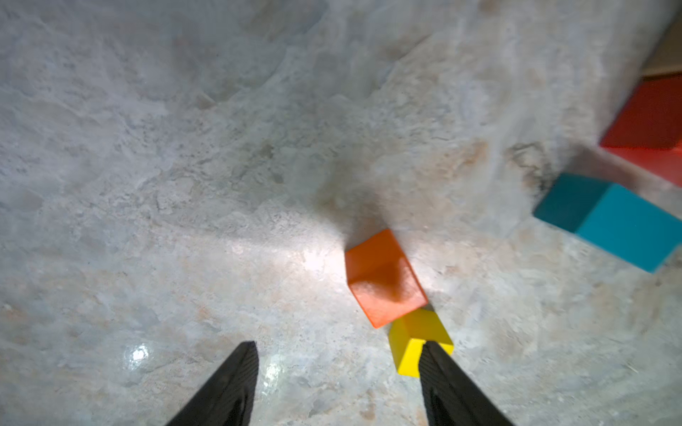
Does hugging the right side of the frame give more or less clearance from the teal block at (x=588, y=206) than hugging the left side?
=> less
Were the wrist camera rolled upside down about its lens axis, would the orange cube at (x=384, y=286) show up to the left or right of the teal block at (x=588, y=206)?
=> right
